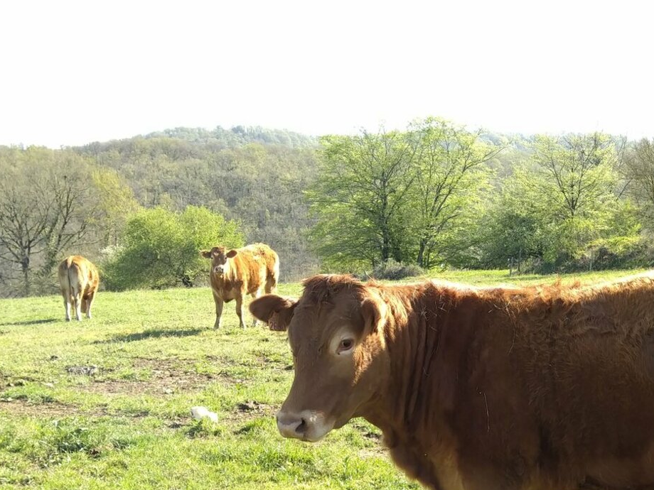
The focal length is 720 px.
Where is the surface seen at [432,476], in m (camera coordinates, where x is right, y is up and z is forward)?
(0.64, -1.40, 4.28)

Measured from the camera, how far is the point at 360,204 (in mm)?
54470

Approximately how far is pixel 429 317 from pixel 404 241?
5032cm

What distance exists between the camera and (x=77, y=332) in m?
19.8

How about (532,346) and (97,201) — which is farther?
(97,201)

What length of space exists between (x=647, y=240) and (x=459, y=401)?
1482 inches

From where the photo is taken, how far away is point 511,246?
4525 centimetres

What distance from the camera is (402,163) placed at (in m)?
54.9

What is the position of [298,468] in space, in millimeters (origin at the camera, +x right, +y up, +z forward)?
(-264, -2291, 7497)

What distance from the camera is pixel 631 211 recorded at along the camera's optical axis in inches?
1756

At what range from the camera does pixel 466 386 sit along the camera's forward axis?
412cm

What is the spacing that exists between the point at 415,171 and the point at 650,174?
19.4 metres

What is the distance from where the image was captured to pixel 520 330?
4132 millimetres

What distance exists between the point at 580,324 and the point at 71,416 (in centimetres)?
789

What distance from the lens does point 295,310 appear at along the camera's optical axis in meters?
4.52

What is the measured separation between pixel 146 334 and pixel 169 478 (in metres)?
11.1

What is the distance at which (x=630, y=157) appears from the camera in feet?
138

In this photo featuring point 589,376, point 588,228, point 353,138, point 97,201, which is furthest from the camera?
point 97,201

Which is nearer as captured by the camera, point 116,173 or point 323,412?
point 323,412

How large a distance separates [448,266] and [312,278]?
164ft

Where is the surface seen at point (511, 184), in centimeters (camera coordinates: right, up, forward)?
(1347, 442, 5124)

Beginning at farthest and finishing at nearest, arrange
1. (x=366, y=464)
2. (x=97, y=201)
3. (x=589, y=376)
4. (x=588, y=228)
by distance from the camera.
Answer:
1. (x=97, y=201)
2. (x=588, y=228)
3. (x=366, y=464)
4. (x=589, y=376)

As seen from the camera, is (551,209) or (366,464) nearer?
(366,464)
